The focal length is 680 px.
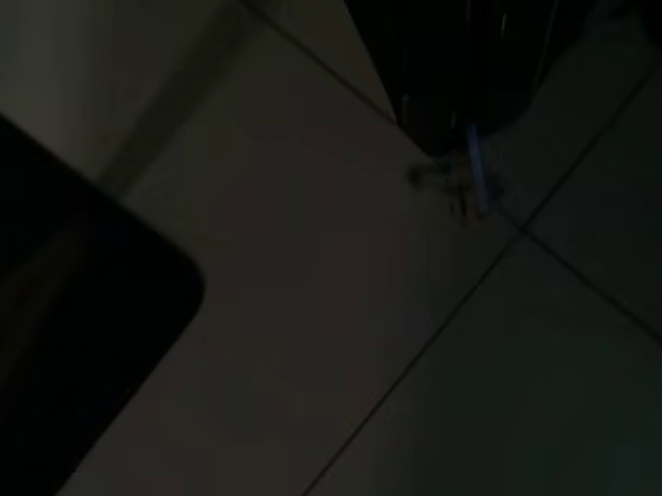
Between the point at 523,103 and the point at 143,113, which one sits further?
the point at 143,113

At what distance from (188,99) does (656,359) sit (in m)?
0.52

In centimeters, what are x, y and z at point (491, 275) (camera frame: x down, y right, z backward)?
(2.7, 15.7, -65.5)

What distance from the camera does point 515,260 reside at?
654mm

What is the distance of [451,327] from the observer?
0.67 metres

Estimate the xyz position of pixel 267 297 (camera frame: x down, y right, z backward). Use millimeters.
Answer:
(47, -60, -669)

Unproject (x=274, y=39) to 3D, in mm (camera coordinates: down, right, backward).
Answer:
(-196, -53, -633)

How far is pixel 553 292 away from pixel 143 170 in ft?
1.36

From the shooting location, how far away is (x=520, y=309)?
661 mm

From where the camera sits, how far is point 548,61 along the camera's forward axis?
0.08m

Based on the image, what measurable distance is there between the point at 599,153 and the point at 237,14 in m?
0.37

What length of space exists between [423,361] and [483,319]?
7.2cm

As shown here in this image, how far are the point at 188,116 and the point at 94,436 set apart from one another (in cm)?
32.2

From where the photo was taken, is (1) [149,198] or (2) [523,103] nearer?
(2) [523,103]

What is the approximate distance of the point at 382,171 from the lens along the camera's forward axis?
25.28 inches

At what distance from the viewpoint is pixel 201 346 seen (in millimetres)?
681

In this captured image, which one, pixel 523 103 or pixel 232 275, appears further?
pixel 232 275

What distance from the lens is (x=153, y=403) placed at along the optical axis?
692 millimetres

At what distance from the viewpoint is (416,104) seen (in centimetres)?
8.6

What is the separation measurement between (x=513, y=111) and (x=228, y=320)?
609 millimetres

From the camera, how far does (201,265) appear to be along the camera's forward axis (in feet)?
2.20
